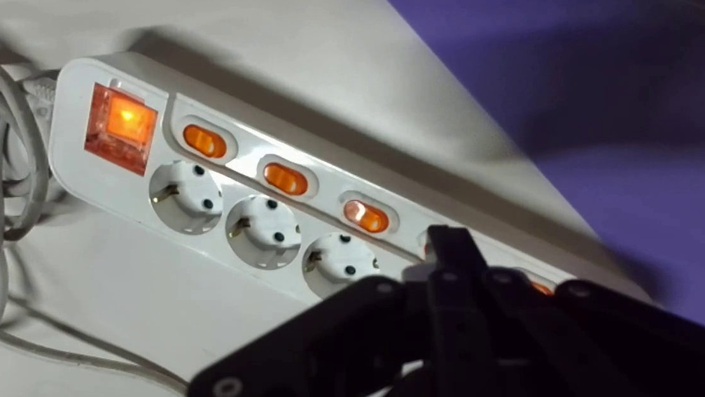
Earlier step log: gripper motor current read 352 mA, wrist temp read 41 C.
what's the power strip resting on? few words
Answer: a white surface
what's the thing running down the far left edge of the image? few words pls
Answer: a coiled grey cable
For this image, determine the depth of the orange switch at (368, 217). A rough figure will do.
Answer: ~22 centimetres.
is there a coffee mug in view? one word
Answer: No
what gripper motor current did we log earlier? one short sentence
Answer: The gripper motor current was 352 mA.
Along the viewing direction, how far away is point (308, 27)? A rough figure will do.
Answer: ~23 centimetres.
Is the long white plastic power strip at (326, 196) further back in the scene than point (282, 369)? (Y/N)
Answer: Y.
